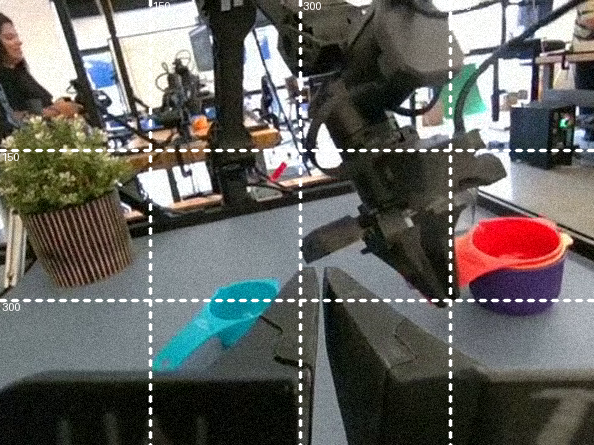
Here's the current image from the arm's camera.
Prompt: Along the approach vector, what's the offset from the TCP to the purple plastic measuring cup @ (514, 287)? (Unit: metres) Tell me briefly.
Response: 0.219 metres in the pointing direction.

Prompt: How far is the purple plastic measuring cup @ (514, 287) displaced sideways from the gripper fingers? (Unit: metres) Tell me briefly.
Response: 0.187 metres to the right.

